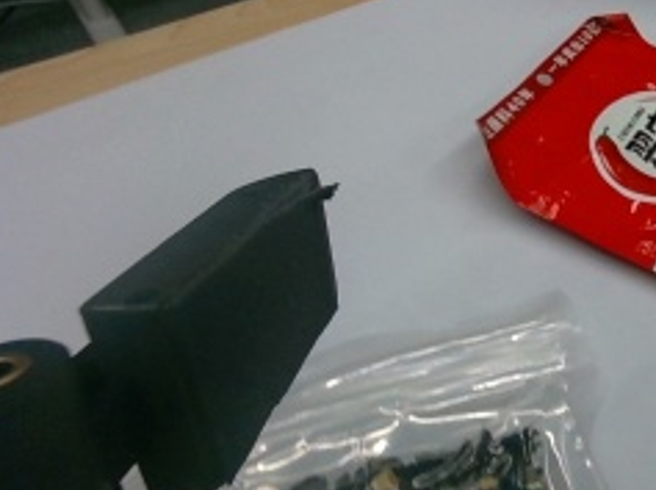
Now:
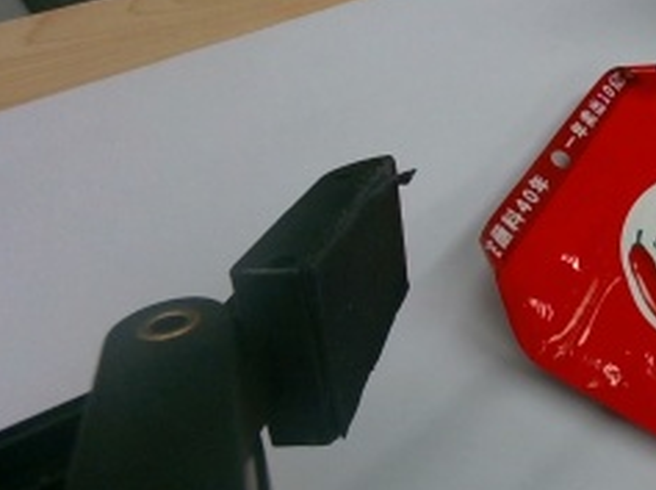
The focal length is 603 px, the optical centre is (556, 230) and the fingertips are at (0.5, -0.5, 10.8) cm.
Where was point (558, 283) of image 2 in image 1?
[537, 157]
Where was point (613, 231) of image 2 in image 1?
[584, 126]
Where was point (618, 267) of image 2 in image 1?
[586, 149]
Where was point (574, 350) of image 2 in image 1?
[548, 199]
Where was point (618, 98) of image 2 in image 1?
[595, 39]
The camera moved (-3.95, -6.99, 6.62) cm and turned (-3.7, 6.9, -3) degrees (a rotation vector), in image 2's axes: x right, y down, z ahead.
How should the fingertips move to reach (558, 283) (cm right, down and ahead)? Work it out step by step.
Same point in image 1: (537, 157)
Lens distortion: small
With the camera's turn undone = (537, 157) rotated by (3.7, -6.9, 3) degrees = (468, 113)
Disparity in y = 113 - 283 = -170 px
Pixels from centre = 113 - 230 = -117 px
Depth = (focal length × move down - pixels from centre × move ahead) / disparity = (603 × (-6.99) - (-117) × 6.62) / (-170) = (-4214.97 - (-774.54)) / (-170) = -3440.43 / (-170) = 20.2 cm
Right of the camera = (x - centre x) × depth / focal length = (558 - 556) × 20.2 / 603 = 0.1 cm
Down from the camera = (y - centre y) × depth / focal length = (283 - 230) × 20.2 / 603 = 1.8 cm
Offset = (right, down, depth) - fingertips = (0.1, 1.8, 20.2) - (0.5, -0.5, 10.8) = (-0.4, 2.3, 9.4) cm
If I closed now, would that point be between the fingertips? no
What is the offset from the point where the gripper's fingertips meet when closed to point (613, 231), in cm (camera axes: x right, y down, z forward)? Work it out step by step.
Same point in image 1: (584, 126)
Lens distortion: small
With the camera's turn undone = (584, 126) rotated by (3.7, -6.9, 3) degrees = (518, 85)
Disparity in y = 85 - 231 = -146 px
Pixels from centre = 85 - 230 = -145 px
Depth = (focal length × move down - pixels from centre × move ahead) / disparity = (603 × (-6.99) - (-145) × 6.62) / (-146) = (-4214.97 - (-959.9)) / (-146) = -3255.07 / (-146) = 22.3 cm
Right of the camera = (x - centre x) × depth / focal length = (613 - 556) × 22.3 / 603 = 2.1 cm
Down from the camera = (y - centre y) × depth / focal length = (231 - 230) × 22.3 / 603 = 0.0 cm
Offset = (right, down, depth) - fingertips = (2.1, 0.0, 22.3) - (0.5, -0.5, 10.8) = (1.6, 0.5, 11.5) cm
If I closed now, would that point be between the fingertips? no
